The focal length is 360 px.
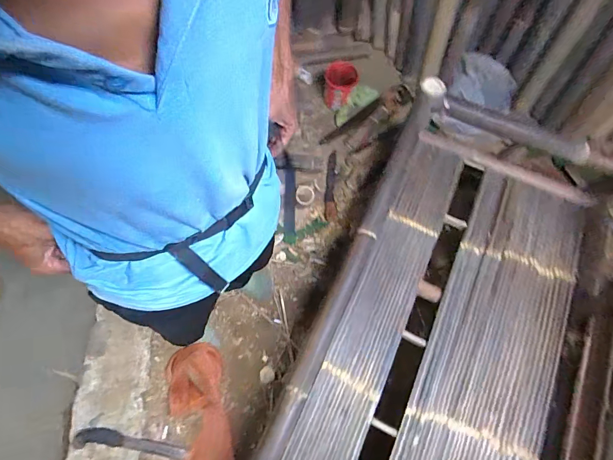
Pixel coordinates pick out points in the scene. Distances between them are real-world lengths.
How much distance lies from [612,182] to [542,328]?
1.987ft

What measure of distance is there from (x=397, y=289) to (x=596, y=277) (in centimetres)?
56.3

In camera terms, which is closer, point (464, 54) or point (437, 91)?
point (437, 91)

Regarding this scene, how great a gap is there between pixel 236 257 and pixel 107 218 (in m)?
0.238

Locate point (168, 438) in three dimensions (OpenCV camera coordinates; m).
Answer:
(-0.452, 0.683, 1.165)

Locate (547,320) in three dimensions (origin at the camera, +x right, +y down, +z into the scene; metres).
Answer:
(0.685, 0.258, 1.036)

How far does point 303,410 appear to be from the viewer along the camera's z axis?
0.939 m

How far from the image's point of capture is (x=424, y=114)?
3.921 feet

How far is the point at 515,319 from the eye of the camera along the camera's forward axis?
1044 millimetres

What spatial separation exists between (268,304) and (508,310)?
790mm

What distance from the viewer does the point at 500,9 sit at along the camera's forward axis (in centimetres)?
148.4

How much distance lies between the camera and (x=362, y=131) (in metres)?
1.582

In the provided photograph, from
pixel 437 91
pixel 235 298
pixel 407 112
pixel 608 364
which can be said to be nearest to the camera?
pixel 608 364

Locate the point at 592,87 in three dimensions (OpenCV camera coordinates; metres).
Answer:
(1.165, -0.579, 1.488)

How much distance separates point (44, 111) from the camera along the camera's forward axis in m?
0.204

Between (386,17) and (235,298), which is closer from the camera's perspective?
(235,298)

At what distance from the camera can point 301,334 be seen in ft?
4.358

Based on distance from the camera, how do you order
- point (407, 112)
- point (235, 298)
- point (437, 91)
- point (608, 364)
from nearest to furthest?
point (608, 364) → point (437, 91) → point (235, 298) → point (407, 112)

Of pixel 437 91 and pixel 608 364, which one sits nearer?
pixel 608 364

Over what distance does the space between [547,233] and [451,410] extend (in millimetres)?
611

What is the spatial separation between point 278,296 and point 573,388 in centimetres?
91.8

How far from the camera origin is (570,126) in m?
1.561

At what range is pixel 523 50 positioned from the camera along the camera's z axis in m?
1.532
